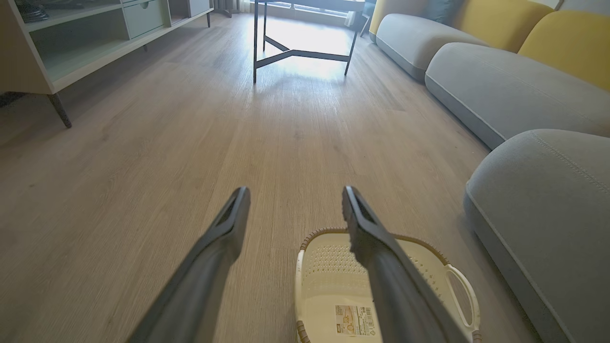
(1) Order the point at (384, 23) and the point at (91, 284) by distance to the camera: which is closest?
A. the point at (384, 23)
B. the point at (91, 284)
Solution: B. the point at (91, 284)
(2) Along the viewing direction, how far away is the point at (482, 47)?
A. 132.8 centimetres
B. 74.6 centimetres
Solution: A. 132.8 centimetres
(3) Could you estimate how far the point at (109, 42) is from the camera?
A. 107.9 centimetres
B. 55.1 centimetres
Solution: A. 107.9 centimetres
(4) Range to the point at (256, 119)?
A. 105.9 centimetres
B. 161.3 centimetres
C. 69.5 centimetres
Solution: A. 105.9 centimetres
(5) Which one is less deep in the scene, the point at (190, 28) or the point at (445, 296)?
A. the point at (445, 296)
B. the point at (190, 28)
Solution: A. the point at (445, 296)
